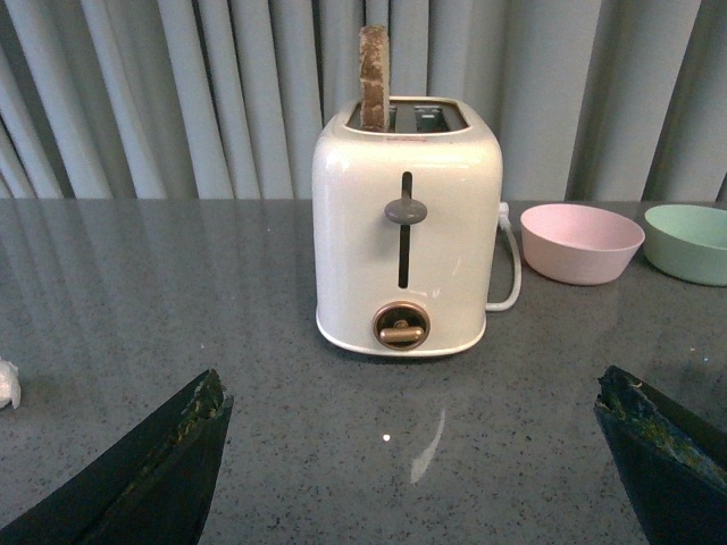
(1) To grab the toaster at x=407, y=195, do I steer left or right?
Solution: right
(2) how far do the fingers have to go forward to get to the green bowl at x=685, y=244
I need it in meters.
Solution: Roughly 0.308 meters ahead of the tips.
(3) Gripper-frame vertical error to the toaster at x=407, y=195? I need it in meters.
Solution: It's 0.022 meters down in the gripper's frame.
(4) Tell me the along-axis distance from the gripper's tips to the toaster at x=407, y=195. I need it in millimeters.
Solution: The toaster at x=407, y=195: 180 millimeters.
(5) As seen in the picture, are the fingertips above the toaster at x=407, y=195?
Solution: No.
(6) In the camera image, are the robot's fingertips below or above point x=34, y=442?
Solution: In the camera image, the robot's fingertips are above point x=34, y=442.
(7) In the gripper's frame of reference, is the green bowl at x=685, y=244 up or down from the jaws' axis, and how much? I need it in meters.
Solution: Go 0.116 meters down.
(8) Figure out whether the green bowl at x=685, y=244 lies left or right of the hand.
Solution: For the green bowl at x=685, y=244, it's right.
